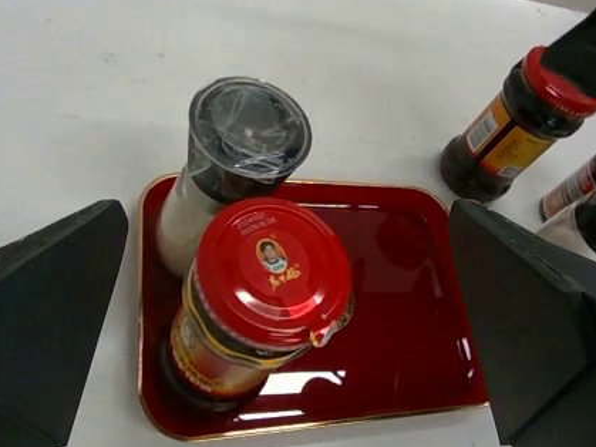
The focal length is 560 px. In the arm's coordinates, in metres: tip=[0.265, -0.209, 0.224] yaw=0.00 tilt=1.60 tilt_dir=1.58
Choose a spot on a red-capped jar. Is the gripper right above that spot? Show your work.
Red-capped jar: pixel (266, 285)
Going straight down, the gripper lands at: (154, 416)
Offset right in the picture ~ 0.019 m
Offset up in the picture ~ 0.019 m
Picture right, in the arm's axes = (cos(yaw), sin(yaw)) = (cos(0.00), sin(0.00)) = (1.000, 0.000)
Picture up, in the arm's axes = (-sin(yaw), cos(yaw)) = (0.000, 1.000)
Move = offset right * picture right + offset up * picture up = 0.019 * (1.000, 0.000) + 0.019 * (0.000, 1.000) = (0.019, 0.019) m
New position = tip + move = (0.265, -0.209) + (0.019, 0.019) = (0.284, -0.190) m
Distance to move = sqrt(0.019**2 + 0.019**2) = 0.027 m
Lined up (within 0.02 m)? 0.027 >= 0.02, so no
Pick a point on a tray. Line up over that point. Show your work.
Tray: pixel (403, 358)
Going straight down, the gripper lands at: (154, 416)
Offset right in the picture ~ 0.160 m
Offset up in the picture ~ 0.057 m
Picture right, in the arm's axes = (cos(yaw), sin(yaw)) = (cos(0.00), sin(0.00)) = (1.000, 0.000)
Picture up, in the arm's axes = (-sin(yaw), cos(yaw)) = (0.000, 1.000)
Move = offset right * picture right + offset up * picture up = 0.160 * (1.000, 0.000) + 0.057 * (0.000, 1.000) = (0.160, 0.057) m
New position = tip + move = (0.265, -0.209) + (0.160, 0.057) = (0.425, -0.152) m
Distance to move = sqrt(0.160**2 + 0.057**2) = 0.170 m
Lined up before the move (within 0.02 m)? 0.170 >= 0.02, so no
